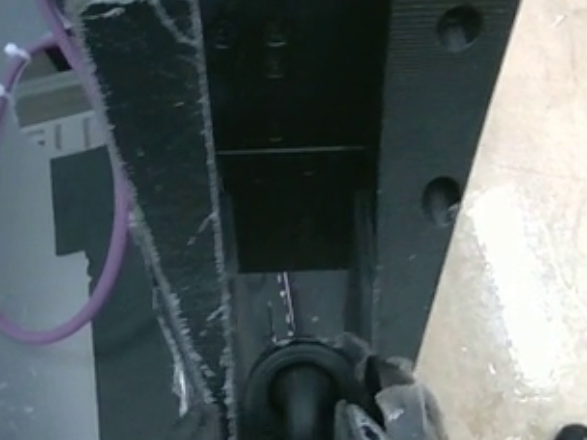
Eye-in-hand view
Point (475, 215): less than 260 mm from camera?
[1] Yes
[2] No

[2]

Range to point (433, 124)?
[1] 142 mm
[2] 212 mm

[1]

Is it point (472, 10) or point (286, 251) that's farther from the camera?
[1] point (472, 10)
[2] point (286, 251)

[2]

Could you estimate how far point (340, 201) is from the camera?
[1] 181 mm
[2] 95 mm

[1]

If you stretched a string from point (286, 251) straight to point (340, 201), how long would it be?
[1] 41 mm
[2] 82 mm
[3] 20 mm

[3]

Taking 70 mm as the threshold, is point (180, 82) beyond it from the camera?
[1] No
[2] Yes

[2]

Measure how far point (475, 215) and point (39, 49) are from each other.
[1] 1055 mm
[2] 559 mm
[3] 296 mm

[3]

